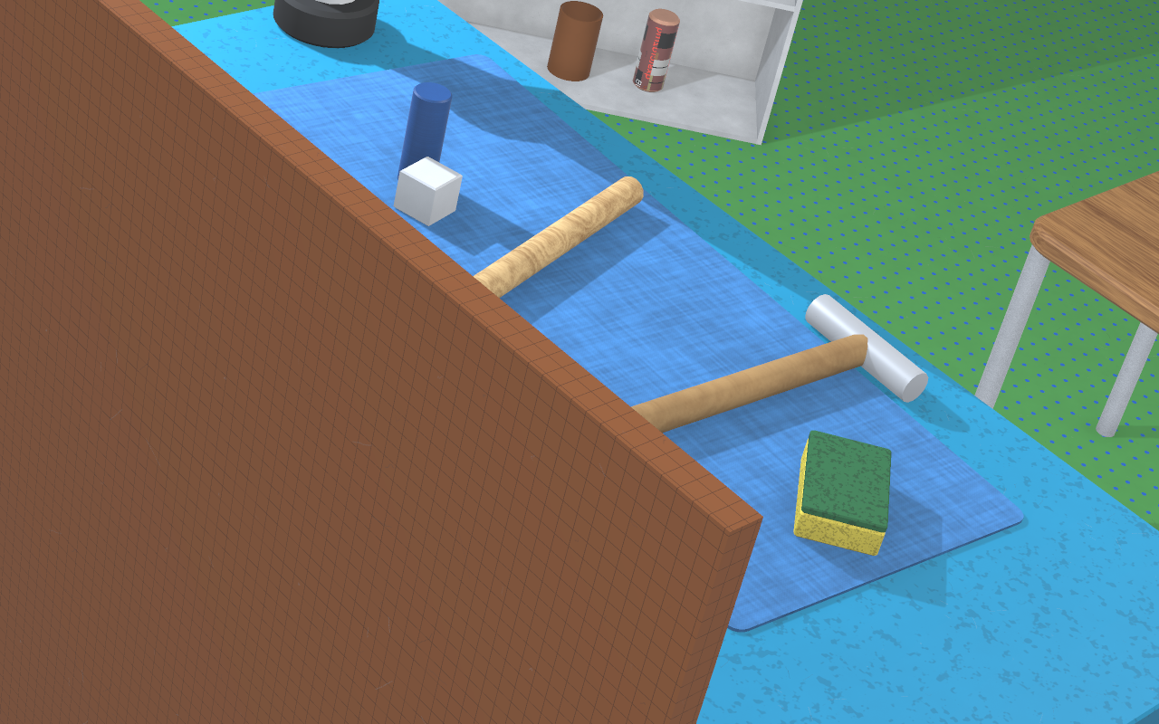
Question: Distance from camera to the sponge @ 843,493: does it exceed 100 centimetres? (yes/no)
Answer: Yes

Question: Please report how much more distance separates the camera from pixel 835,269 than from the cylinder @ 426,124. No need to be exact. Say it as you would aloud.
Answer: One hundred seventy-two centimetres

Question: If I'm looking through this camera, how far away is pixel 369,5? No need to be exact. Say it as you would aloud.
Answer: One hundred ninety-nine centimetres

